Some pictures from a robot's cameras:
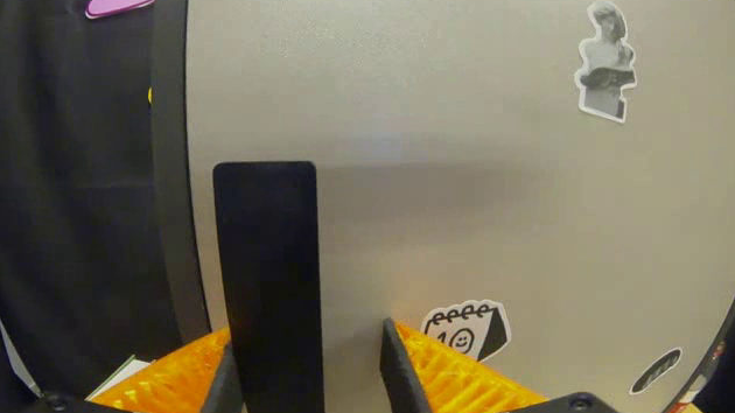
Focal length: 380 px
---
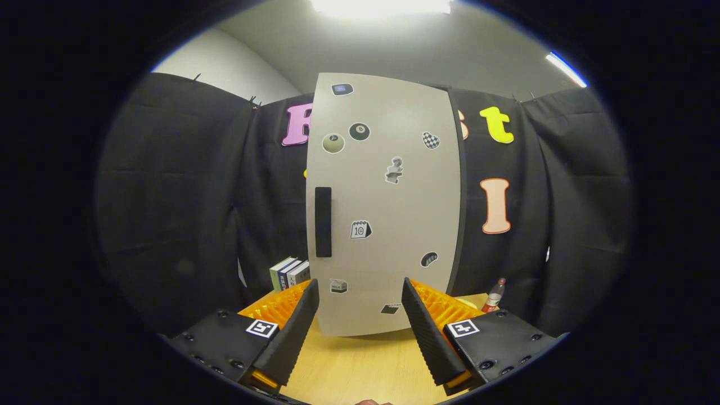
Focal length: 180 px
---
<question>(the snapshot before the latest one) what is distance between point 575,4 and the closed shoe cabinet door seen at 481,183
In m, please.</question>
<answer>I'd say 0.108 m.</answer>
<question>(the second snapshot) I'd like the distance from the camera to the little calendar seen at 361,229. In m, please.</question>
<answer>Roughly 0.344 m.</answer>
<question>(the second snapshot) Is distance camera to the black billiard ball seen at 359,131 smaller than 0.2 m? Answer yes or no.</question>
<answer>No</answer>
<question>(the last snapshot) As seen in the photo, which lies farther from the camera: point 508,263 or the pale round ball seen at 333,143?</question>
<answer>Point 508,263 is further away.</answer>
